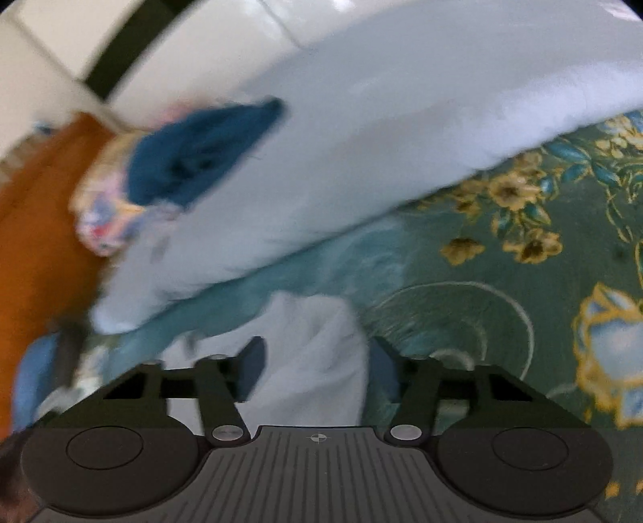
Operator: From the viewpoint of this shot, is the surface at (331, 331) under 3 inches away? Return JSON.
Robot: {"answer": false}
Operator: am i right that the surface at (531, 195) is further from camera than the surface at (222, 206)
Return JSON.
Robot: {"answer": false}
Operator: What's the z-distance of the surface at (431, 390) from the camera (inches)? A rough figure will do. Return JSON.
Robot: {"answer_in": 3}
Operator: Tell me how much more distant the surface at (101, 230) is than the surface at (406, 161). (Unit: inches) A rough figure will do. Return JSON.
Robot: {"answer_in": 25}
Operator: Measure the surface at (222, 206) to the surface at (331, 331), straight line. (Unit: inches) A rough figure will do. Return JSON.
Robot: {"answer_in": 10}
